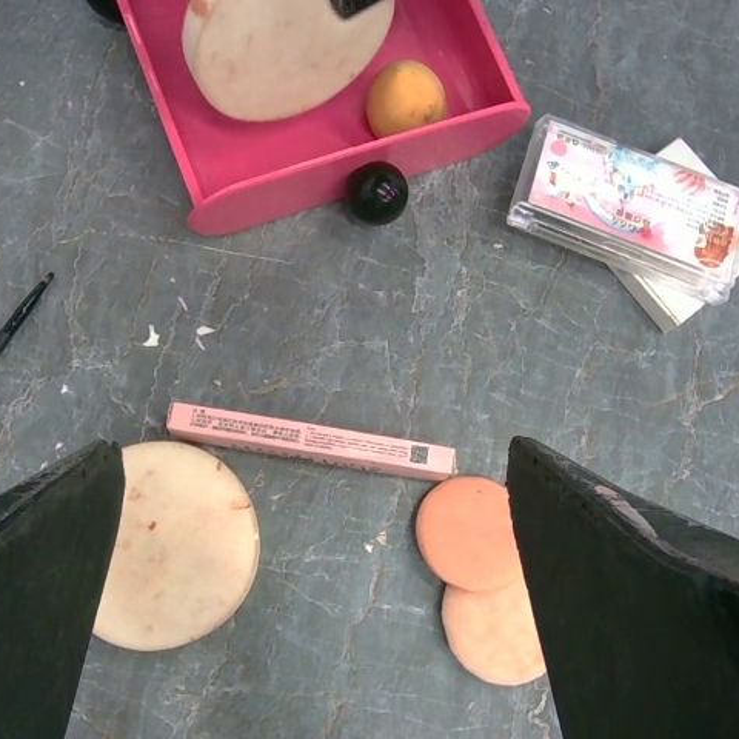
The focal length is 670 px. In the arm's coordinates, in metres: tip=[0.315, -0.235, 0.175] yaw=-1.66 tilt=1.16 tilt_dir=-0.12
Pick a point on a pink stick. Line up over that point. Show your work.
Pink stick: at (311, 441)
Where the gripper would land: (296, 509)
Offset right in the picture ≈ 0.007 m
Offset up in the picture ≈ 0.028 m
Picture right, in the arm's axes = (cos(yaw), sin(yaw)) = (cos(-1.66), sin(-1.66)) = (-0.089, -0.996)
Picture up, in the arm's axes = (-sin(yaw), cos(yaw)) = (0.996, -0.089)
Move = offset right * picture right + offset up * picture up = 0.007 * (-0.089, -0.996) + 0.028 * (0.996, -0.089) = (0.027, -0.009) m
Target = tip + move = (0.315, -0.235) + (0.027, -0.009) = (0.342, -0.244) m
Distance to move = sqrt(0.027^2 + (-0.009)^2) = 0.028 m
Lined up before the move (within 0.02 m)? 0.028 >= 0.02, so no
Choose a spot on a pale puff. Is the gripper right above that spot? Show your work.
Pale puff: at (179, 545)
Where the gripper would land: (296, 509)
Offset right in the picture ≈ -0.050 m
Offset up in the picture ≈ -0.016 m
Picture right, in the arm's axes = (cos(yaw), sin(yaw)) = (cos(-1.66), sin(-1.66)) = (-0.089, -0.996)
Picture up, in the arm's axes = (-sin(yaw), cos(yaw)) = (0.996, -0.089)
Move = offset right * picture right + offset up * picture up = -0.050 * (-0.089, -0.996) + (-0.016) * (0.996, -0.089) = (-0.011, 0.051) m
Target = tip + move = (0.315, -0.235) + (-0.011, 0.051) = (0.304, -0.184) m
Distance to move = sqrt((-0.011)^2 + 0.051^2) = 0.052 m
Lined up (within 0.02 m)? 0.052 >= 0.02, so no
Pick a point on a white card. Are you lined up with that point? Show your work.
White card: at (667, 294)
Where the gripper would land: (296, 509)
Offset right in the picture ≈ 0.188 m
Offset up in the picture ≈ 0.104 m
Picture right, in the arm's axes = (cos(yaw), sin(yaw)) = (cos(-1.66), sin(-1.66)) = (-0.089, -0.996)
Picture up, in the arm's axes = (-sin(yaw), cos(yaw)) = (0.996, -0.089)
Move = offset right * picture right + offset up * picture up = 0.188 * (-0.089, -0.996) + 0.104 * (0.996, -0.089) = (0.087, -0.197) m
Target = tip + move = (0.315, -0.235) + (0.087, -0.197) = (0.402, -0.432) m
Distance to move = sqrt(0.087^2 + (-0.197)^2) = 0.215 m
Lined up (within 0.02 m)? 0.215 >= 0.02, so no
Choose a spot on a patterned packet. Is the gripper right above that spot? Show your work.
Patterned packet: at (633, 185)
Where the gripper would land: (296, 509)
Offset right in the picture ≈ 0.170 m
Offset up in the picture ≈ 0.157 m
Picture right, in the arm's axes = (cos(yaw), sin(yaw)) = (cos(-1.66), sin(-1.66)) = (-0.089, -0.996)
Picture up, in the arm's axes = (-sin(yaw), cos(yaw)) = (0.996, -0.089)
Move = offset right * picture right + offset up * picture up = 0.170 * (-0.089, -0.996) + 0.157 * (0.996, -0.089) = (0.141, -0.183) m
Target = tip + move = (0.315, -0.235) + (0.141, -0.183) = (0.456, -0.418) m
Distance to move = sqrt(0.141^2 + (-0.183)^2) = 0.231 m
Lined up (within 0.02 m)? 0.231 >= 0.02, so no
